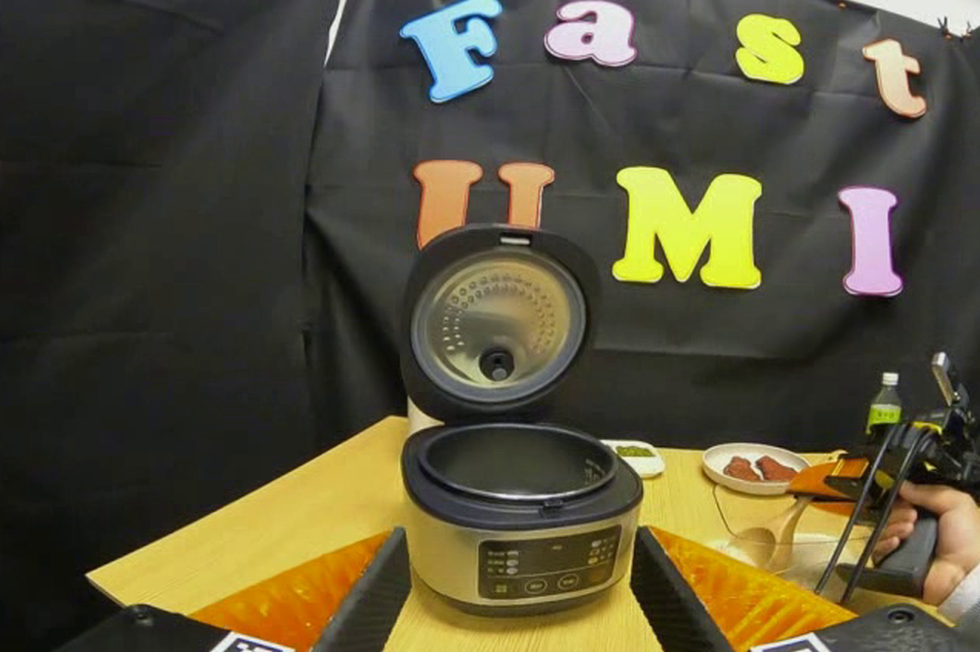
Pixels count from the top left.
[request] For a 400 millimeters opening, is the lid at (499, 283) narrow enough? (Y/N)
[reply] Y.
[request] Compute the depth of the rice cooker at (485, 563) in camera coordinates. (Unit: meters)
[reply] Depth: 0.352 meters.
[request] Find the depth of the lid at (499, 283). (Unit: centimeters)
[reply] I'd estimate 49.9 centimeters.
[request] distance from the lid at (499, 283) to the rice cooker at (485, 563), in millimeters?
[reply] Approximately 305 millimeters.
